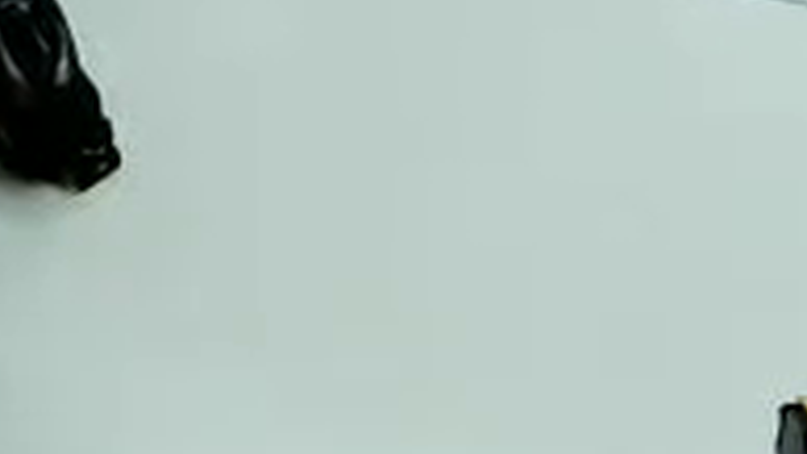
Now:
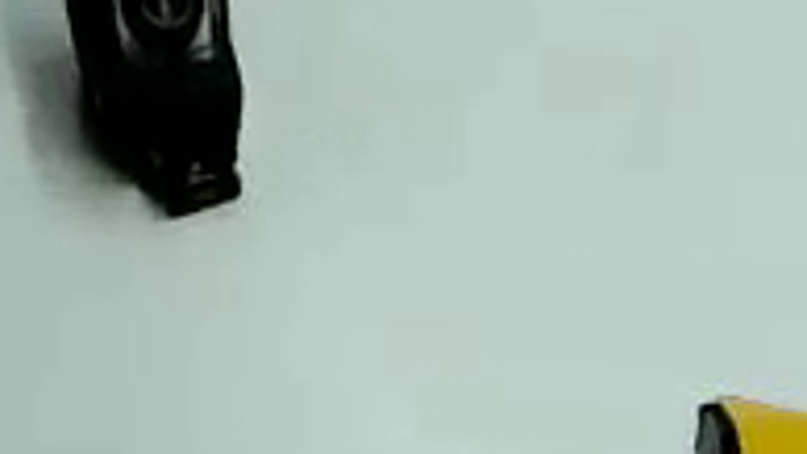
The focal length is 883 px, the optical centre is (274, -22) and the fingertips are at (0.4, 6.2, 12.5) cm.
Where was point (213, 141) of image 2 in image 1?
[96, 127]
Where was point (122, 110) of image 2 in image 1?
[24, 132]
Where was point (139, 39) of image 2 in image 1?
[27, 73]
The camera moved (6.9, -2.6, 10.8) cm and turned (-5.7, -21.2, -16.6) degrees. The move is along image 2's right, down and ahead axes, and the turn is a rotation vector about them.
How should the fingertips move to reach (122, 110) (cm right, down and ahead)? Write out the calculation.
Same point in image 1: (24, 132)
Lens distortion: small
Without the rotation = (24, 132) rotated by (5.7, 21.2, 16.6) degrees = (335, 11)
Parallax in x = 335 - 122 = 213 px
Pixels from centre = 335 - 274 = 61 px
Depth = (focal length · move right - pixels from centre · move ahead) / parallax = (883 · 6.9 - 61 · 10.8) / 213 = (6092.7 - 658.8) / 213 = 5433.9 / 213 = 25.5 cm
Right of the camera = (x - centre x) · depth / focal length = (122 - 274) · 25.5 / 883 = -4.4 cm
Down from the camera = (y - centre y) · depth / focal length = (110 - (-22)) · 25.5 / 883 = 3.8 cm
Offset = (right, down, depth) - fingertips = (-4.4, 3.8, 25.5) - (0.4, 6.2, 12.5) = (-4.8, -2.4, 13.0) cm
Between the fingers? no
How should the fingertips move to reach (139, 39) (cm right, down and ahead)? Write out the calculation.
Same point in image 1: (27, 73)
Lens distortion: small
Without the rotation = (27, 73) rotated by (5.7, 21.2, 16.6) degrees = (353, -42)
Parallax in x = 353 - 139 = 214 px
Pixels from centre = 353 - 274 = 79 px
Depth = (focal length · move right - pixels from centre · move ahead) / parallax = (883 · 6.9 - 79 · 10.8) / 214 = (6092.7 - 853.2) / 214 = 5239.5 / 214 = 24.5 cm
Right of the camera = (x - centre x) · depth / focal length = (139 - 274) · 24.5 / 883 = -3.7 cm
Down from the camera = (y - centre y) · depth / focal length = (39 - (-22)) · 24.5 / 883 = 1.7 cm
Offset = (right, down, depth) - fingertips = (-3.7, 1.7, 24.5) - (0.4, 6.2, 12.5) = (-4.1, -4.5, 12.0) cm
Between the fingers? no
